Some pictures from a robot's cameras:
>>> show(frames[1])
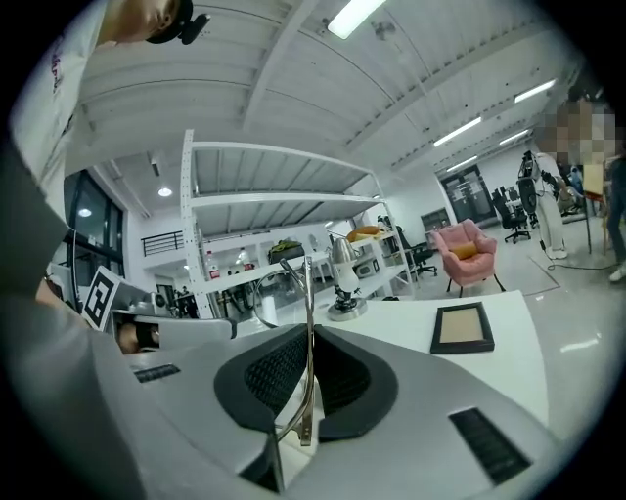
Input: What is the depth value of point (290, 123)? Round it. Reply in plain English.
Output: The distance from the camera to point (290, 123) comes out to 170 cm.
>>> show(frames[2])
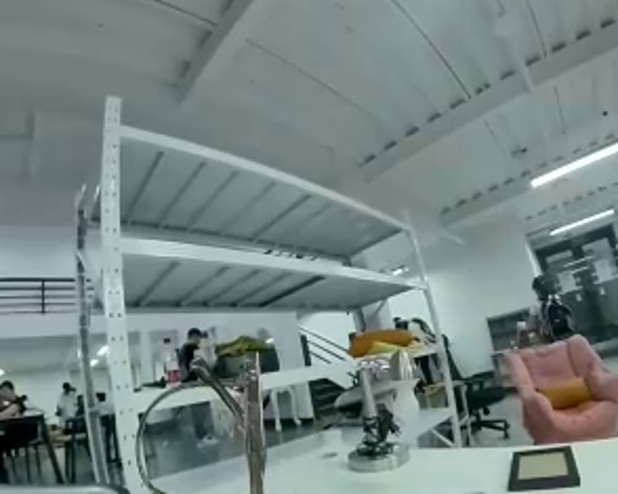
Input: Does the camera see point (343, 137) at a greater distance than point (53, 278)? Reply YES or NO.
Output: NO
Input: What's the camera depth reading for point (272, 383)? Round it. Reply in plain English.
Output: As far as I can tell, point (272, 383) is 91 cm from the camera.
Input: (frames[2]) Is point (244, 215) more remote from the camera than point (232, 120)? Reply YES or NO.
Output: NO
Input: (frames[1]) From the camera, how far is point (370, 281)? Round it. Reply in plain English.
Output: Point (370, 281) sits 135 cm from the camera.
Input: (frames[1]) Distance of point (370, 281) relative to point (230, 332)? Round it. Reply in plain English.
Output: Between point (230, 332) and point (370, 281), the distance is 139 cm.
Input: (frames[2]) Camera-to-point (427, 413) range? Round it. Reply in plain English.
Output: Seen from the camera, point (427, 413) lies at a depth of 179 cm.
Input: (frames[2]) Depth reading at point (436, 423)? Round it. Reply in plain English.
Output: The z-distance from the camera to point (436, 423) is 155 cm.
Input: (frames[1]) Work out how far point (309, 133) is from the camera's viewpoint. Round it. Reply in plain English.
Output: Point (309, 133) appears at a camera distance of 198 cm.
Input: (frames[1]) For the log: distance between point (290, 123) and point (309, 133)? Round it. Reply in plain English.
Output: Measured point to point, point (290, 123) and point (309, 133) are 40 cm apart.
